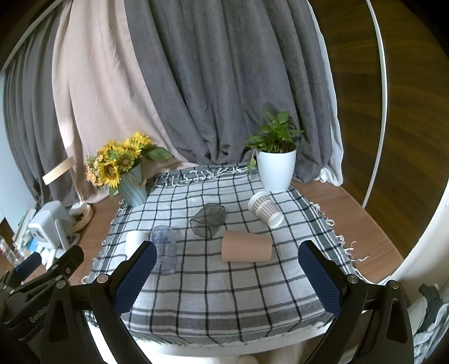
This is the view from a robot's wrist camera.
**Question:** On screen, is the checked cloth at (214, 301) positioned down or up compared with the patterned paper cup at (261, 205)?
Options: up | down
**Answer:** down

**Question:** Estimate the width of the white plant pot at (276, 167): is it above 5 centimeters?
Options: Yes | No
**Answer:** Yes

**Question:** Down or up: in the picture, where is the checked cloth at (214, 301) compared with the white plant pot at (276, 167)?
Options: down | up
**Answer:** down

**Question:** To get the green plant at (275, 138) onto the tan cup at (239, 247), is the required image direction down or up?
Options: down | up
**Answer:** down

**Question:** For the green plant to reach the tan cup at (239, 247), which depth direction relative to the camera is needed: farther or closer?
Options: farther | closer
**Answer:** closer

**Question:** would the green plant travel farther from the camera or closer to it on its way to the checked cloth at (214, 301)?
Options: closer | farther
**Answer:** closer

